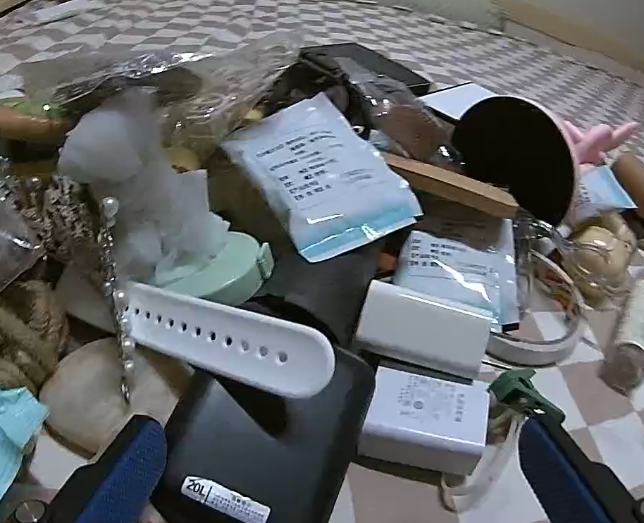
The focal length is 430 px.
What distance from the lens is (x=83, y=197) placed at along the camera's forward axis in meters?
0.134

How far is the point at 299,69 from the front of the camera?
254 mm

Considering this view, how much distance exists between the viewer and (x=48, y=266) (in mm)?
163

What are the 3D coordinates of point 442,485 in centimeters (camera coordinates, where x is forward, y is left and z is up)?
(14.1, -4.5, -8.3)

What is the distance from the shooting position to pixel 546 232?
0.234 m

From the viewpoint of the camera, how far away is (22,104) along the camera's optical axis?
14.9 centimetres

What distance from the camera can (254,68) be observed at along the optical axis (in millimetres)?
201

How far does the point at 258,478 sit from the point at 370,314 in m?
0.074

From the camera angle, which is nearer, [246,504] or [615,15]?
[246,504]

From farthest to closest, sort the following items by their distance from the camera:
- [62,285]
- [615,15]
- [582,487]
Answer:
[615,15]
[62,285]
[582,487]

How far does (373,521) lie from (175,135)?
0.571 ft

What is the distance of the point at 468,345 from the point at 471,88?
0.278 m

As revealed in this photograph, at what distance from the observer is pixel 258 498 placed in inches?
4.25

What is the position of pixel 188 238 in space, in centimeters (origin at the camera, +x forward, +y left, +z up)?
(15.4, 4.9, 0.9)

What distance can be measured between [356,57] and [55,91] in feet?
0.948

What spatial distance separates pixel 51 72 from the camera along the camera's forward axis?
11.5cm

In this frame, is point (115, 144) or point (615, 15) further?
point (615, 15)

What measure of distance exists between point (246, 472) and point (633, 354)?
19.2 centimetres

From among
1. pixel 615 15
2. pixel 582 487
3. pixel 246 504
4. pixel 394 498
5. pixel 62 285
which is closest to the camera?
pixel 582 487

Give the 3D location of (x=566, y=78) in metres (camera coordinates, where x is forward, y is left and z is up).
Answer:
(0.719, -0.487, 0.382)

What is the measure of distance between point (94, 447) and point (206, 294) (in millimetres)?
67

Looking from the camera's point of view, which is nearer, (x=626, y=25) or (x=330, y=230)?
(x=330, y=230)

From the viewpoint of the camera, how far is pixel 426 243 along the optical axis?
0.220 m
